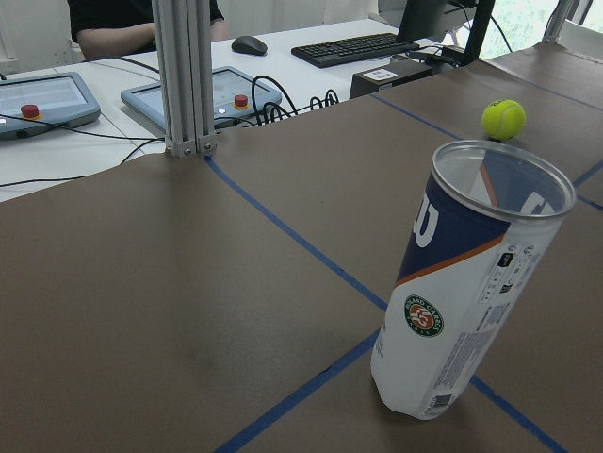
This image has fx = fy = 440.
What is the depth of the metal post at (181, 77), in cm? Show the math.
Real size ≈ 6.4 cm
Endpoints: (161, 79), (211, 75)
Size in the image = √((211 − 161)² + (79 − 75)²) = 50 px
Distance from the camera = focal length × real size / size in the image = 440 × 6.4 / 50 = 56.3 cm
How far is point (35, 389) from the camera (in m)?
0.342
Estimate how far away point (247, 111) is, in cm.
91.9
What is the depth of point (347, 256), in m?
0.493
